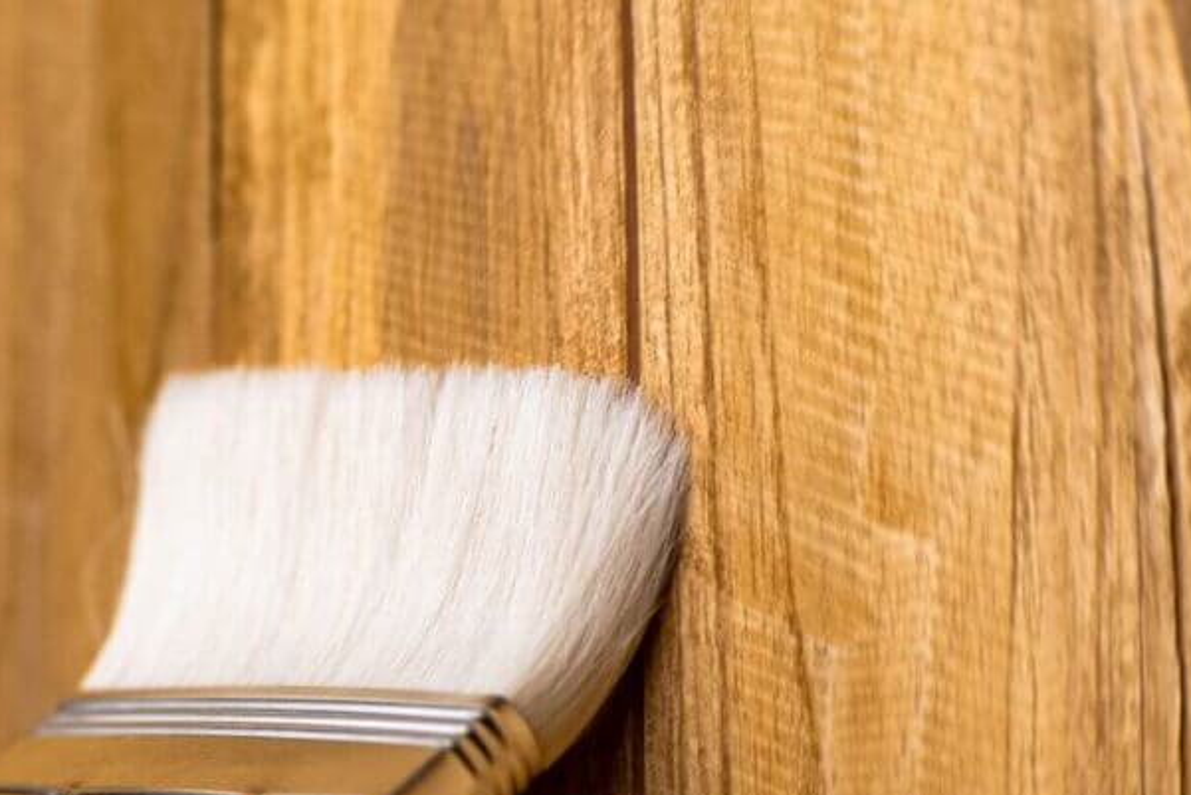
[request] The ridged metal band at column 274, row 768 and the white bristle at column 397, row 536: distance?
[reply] 4.5 cm
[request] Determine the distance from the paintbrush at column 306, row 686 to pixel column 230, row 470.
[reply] 5.2 cm
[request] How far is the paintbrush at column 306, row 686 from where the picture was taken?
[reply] 41.5 cm
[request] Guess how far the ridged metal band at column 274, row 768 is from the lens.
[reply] 39.9 cm
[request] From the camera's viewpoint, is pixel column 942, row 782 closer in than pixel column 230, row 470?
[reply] yep
